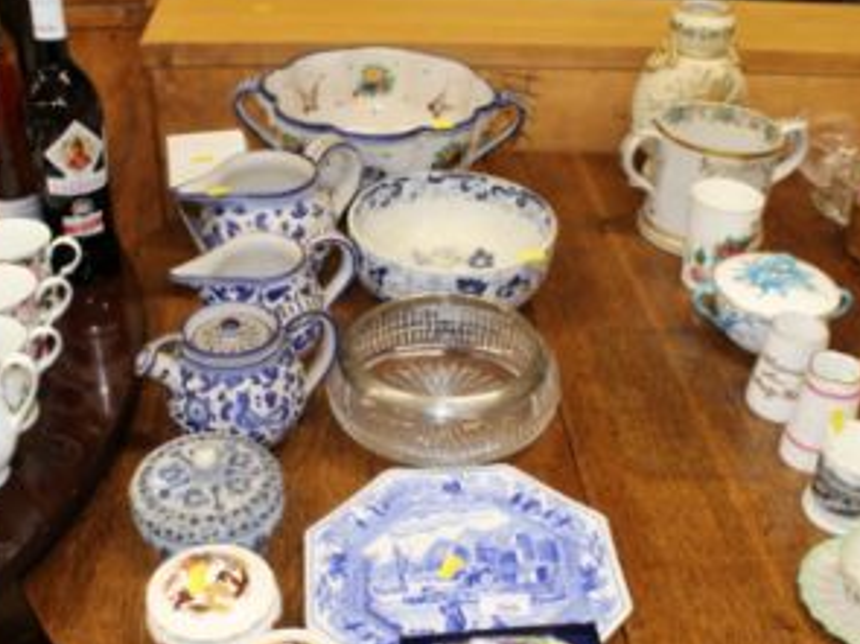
Operator: Could you estimate how far the clear glass bowl near (444, 383) is from the camera? Use metres. Roughly is fine. Leave out the unit.
Robot: 1.5
Operator: How far is the blue and white spode plate near (456, 560) from me, looking through this camera? Use metres. Roughly is fine. Leave out the unit.
Robot: 1.3
Operator: Is the small porcelain bowl near (453, 237) less than 0.65 m from the camera?
Robot: No.
Operator: Taking 1.1 m as the threshold, is the floral painted bowl near (383, 109) beyond it from the camera?
Robot: Yes.
